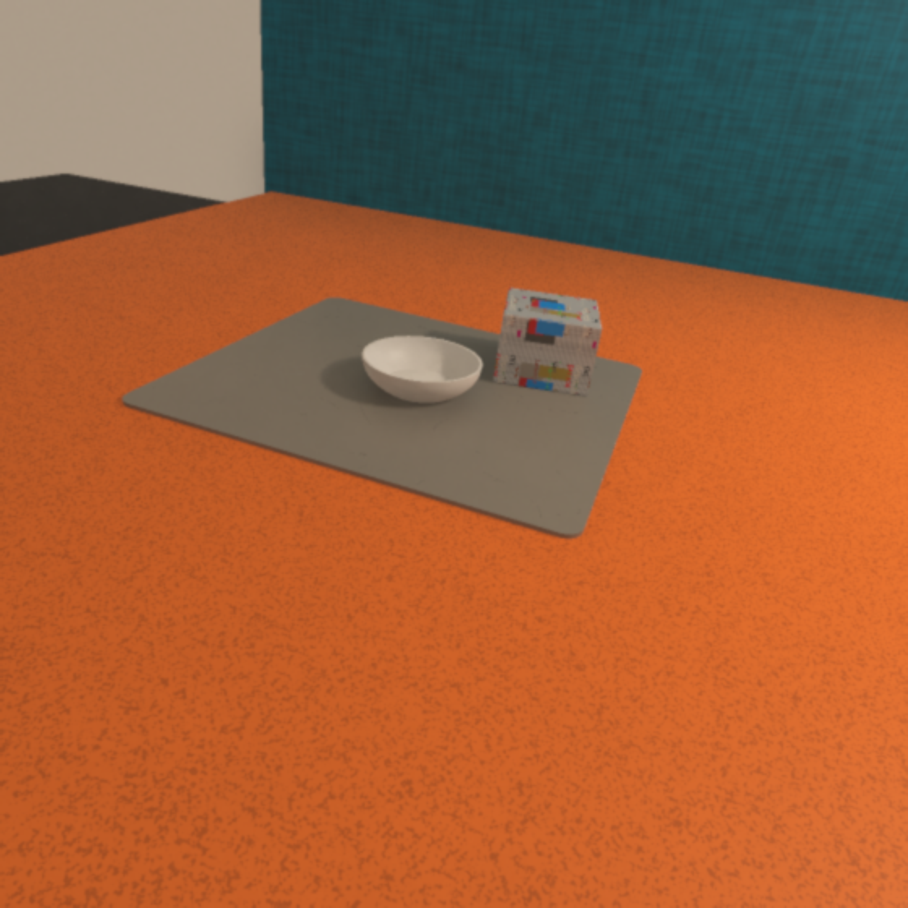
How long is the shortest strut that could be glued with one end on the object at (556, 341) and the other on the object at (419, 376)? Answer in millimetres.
16
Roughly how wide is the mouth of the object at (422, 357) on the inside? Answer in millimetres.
78
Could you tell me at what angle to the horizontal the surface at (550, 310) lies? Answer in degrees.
0
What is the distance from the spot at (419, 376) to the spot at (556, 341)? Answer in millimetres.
100
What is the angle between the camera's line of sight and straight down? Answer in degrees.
61
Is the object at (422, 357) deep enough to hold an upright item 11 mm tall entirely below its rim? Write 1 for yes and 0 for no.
1
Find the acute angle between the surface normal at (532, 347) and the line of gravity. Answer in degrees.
90
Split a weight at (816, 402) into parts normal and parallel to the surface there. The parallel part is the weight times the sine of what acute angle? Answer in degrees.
0
